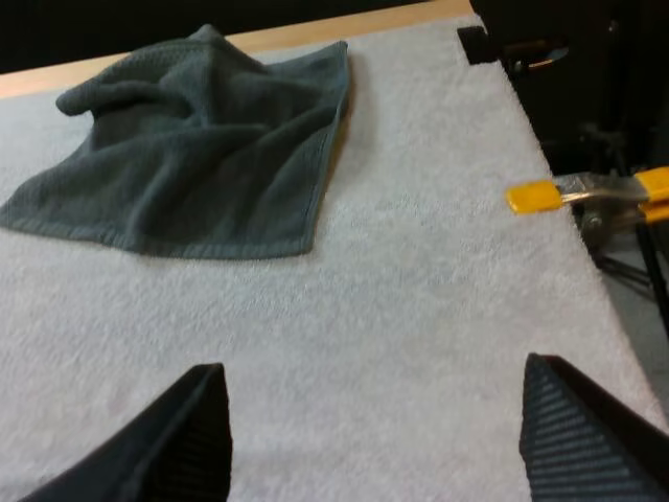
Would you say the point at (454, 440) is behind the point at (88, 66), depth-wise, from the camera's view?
Nope.
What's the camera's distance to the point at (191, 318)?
449 millimetres.
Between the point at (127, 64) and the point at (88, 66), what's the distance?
131 millimetres.
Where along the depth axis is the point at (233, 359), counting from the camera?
420 millimetres.
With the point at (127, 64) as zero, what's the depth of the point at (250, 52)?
99 millimetres.
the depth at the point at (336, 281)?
449 millimetres.
